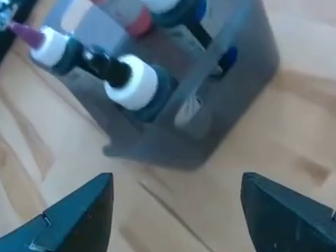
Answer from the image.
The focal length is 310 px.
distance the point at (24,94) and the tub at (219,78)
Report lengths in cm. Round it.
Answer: The distance is about 35 cm.
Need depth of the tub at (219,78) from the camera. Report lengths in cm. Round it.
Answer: 19 cm or so.
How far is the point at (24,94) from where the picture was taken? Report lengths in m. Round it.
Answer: Looks like 0.45 m.
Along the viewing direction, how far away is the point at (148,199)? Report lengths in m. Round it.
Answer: Depth: 0.26 m.
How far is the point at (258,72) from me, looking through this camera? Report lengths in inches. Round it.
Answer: 9 in or so.
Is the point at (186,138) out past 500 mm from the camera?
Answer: no
